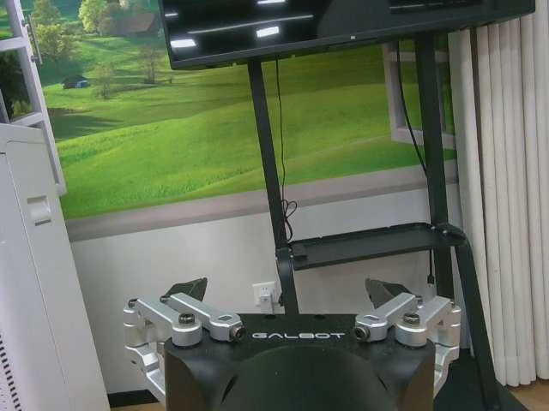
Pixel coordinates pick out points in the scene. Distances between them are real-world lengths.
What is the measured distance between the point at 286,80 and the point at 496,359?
116.5cm

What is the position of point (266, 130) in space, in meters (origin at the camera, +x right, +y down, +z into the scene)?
(-0.013, -0.236, 1.024)

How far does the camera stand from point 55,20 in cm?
112.5

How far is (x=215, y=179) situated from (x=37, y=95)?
68.4cm

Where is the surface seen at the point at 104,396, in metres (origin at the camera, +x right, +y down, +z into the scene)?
(-0.517, 0.586, 1.036)

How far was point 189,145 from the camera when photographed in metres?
1.178

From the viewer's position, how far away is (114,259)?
4.095ft

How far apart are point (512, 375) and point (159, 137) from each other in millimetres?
1433

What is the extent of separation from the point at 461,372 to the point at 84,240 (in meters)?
1.404

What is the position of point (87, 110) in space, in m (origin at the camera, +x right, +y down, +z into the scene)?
(-0.638, -0.340, 1.167)

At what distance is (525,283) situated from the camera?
3.531 feet

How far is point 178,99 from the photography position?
1154 mm

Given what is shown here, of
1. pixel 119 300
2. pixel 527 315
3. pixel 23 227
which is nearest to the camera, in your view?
pixel 23 227

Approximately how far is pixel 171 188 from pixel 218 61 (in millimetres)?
499

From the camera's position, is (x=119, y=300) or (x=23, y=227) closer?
(x=23, y=227)

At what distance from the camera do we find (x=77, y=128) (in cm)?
117.6

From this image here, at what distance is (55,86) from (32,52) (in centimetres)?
12.9

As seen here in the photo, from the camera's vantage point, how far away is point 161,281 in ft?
4.130

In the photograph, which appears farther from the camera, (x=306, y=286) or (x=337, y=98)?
(x=306, y=286)

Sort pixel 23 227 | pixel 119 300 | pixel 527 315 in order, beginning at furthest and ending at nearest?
pixel 119 300 > pixel 527 315 > pixel 23 227

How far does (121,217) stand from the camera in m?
1.222

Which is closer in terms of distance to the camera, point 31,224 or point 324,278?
point 31,224

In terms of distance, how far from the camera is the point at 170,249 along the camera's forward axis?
1.238 m
